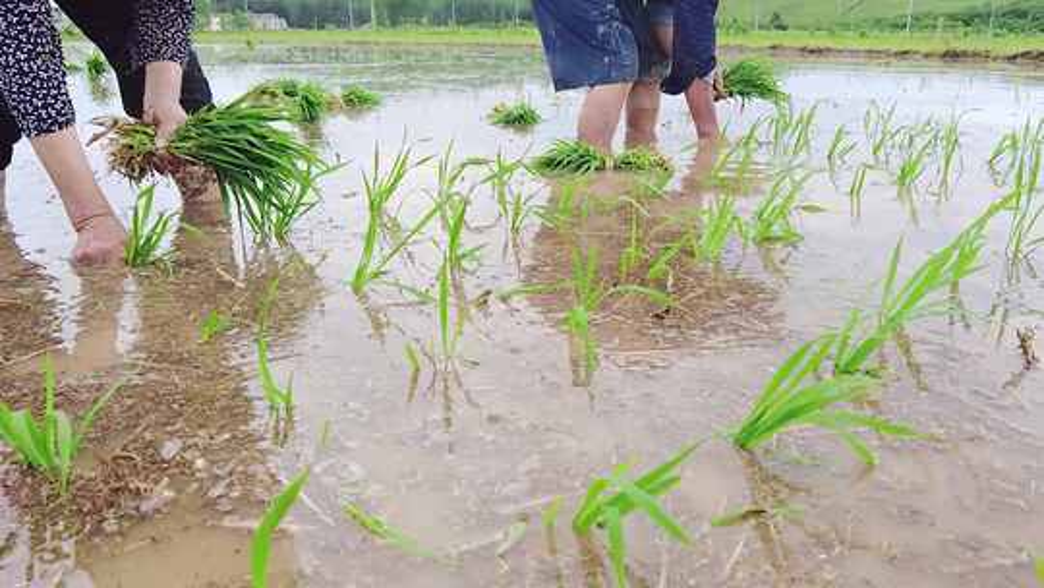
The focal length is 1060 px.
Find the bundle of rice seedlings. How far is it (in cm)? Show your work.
Pixel: (232, 161)
Endpoints: (103, 132), (314, 182)
Size in pixels = sqrt((314 - 103)**2 + (182 - 132)**2) = 217 px
True size ~ 29.0 cm
Depth = focal length * true size / size in pixels = 1060 * 29.0 / 217 = 141.7 cm
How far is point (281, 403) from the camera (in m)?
1.002
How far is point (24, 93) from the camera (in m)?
1.295
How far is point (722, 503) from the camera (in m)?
0.902
